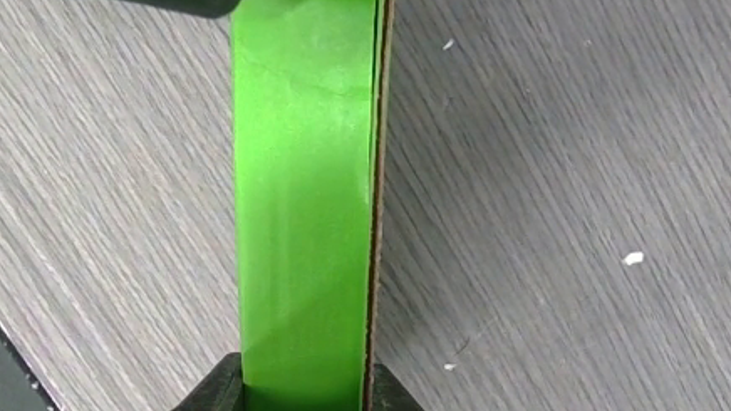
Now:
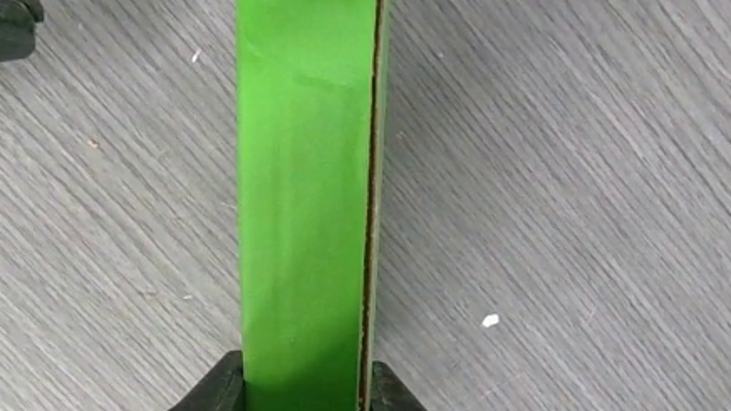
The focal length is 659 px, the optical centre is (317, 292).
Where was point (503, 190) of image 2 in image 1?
[682, 122]
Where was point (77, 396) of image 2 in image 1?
[192, 261]
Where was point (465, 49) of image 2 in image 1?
out of view
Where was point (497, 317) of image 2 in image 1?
[641, 257]
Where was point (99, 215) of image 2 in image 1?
hidden
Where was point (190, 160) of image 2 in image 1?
hidden
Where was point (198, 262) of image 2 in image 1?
hidden
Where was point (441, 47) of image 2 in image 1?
out of view
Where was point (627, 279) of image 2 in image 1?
out of view
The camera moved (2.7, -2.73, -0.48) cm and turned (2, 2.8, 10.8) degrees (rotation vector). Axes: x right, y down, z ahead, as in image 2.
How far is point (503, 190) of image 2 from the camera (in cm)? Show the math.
In image 1: (682, 122)
Lens distortion: small
Corrected for the turn = (682, 122) rotated by (-2, -2.8, -10.8) degrees = (603, 90)
Disparity in x = 603 - 503 = 100 px
Pixels from centre = 603 - 317 = 286 px
Depth = (focal length × move right - pixels from centre × move ahead) / disparity = (659 × 2.7 - 286 × (-0.48)) / 100 = (1779.3 - (-137.28)) / 100 = 1916.58 / 100 = 19.2 cm
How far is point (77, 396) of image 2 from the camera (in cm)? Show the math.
In image 1: (192, 261)
Lens distortion: small
Corrected for the turn = (192, 261) rotated by (-2, -2.8, -10.8) degrees = (157, 311)
Disparity in y = 311 - 396 = -85 px
Pixels from centre = 311 - 292 = 19 px
Depth = (focal length × move down - pixels from centre × move ahead) / disparity = (659 × (-2.73) - 19 × (-0.48)) / (-85) = (-1799.07 - (-9.12)) / (-85) = -1789.95 / (-85) = 21.1 cm
